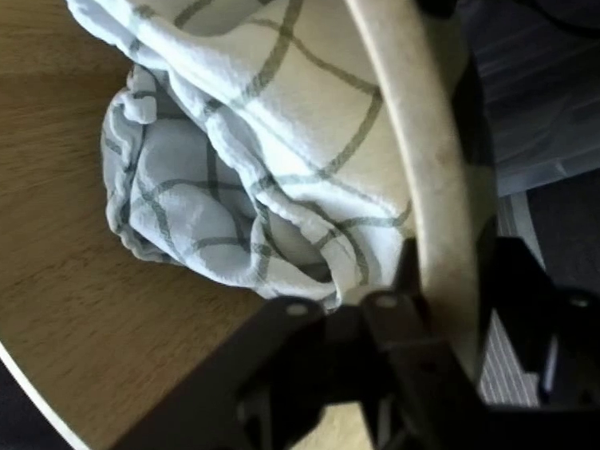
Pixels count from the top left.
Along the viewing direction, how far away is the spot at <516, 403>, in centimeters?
33.5 centimeters
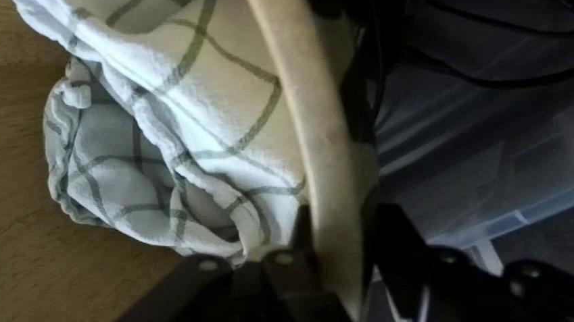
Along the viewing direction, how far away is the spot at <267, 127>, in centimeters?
16.2 centimeters
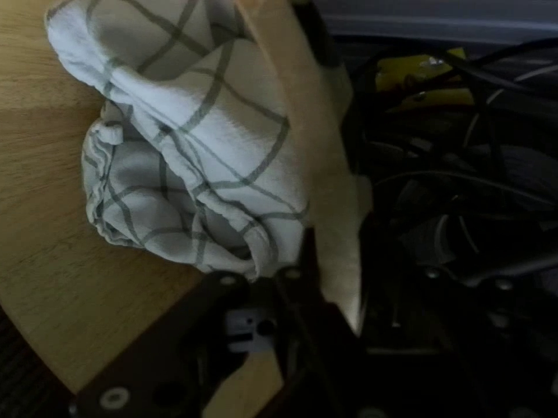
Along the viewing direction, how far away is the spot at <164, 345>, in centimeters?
9.4 centimeters
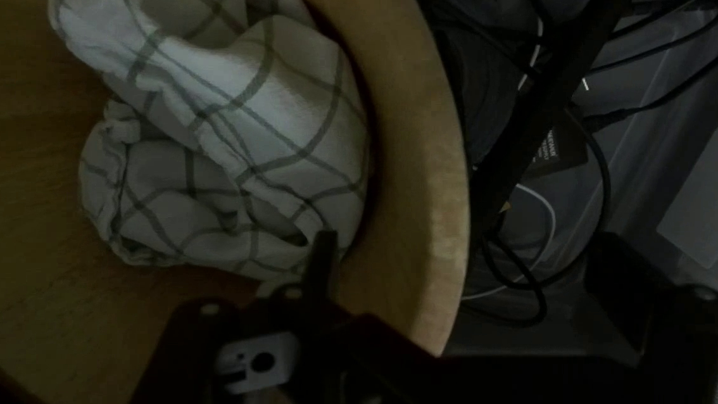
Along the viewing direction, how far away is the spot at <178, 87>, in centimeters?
21.9 centimeters
